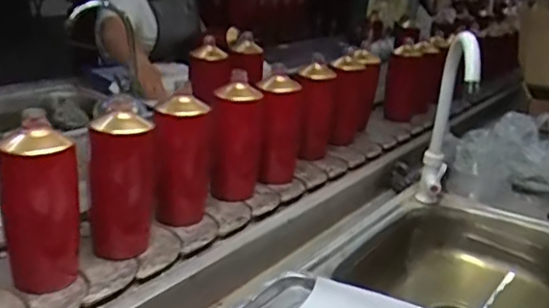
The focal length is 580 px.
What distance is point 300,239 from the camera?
0.863m

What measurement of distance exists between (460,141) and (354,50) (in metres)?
0.257

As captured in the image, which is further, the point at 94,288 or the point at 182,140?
the point at 182,140

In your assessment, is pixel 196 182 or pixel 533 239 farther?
pixel 533 239

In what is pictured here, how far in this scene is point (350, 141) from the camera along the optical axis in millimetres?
1153

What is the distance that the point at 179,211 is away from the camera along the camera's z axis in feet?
2.727

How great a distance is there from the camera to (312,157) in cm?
106.2

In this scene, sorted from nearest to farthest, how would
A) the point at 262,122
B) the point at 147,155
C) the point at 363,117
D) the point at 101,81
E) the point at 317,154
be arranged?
the point at 147,155
the point at 262,122
the point at 317,154
the point at 363,117
the point at 101,81

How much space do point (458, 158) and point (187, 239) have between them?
1.673 ft

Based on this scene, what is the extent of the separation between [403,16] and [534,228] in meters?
1.002

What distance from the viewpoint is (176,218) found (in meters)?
0.832

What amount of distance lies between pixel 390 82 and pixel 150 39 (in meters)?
0.785

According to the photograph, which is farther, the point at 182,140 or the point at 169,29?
the point at 169,29

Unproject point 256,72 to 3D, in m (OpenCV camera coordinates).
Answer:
(-0.037, -0.168, 1.204)

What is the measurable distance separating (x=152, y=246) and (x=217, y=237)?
0.087m

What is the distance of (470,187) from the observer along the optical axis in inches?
38.63

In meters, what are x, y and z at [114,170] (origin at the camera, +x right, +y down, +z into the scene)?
(-0.196, 0.021, 0.713)

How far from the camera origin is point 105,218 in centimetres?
73.1

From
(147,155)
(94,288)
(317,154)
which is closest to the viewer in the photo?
(94,288)

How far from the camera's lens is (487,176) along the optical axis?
3.318 ft

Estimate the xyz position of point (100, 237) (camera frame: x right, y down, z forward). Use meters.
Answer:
(-0.220, 0.105, 0.739)

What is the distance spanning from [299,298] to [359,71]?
54.7cm

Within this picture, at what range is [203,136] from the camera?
822 millimetres
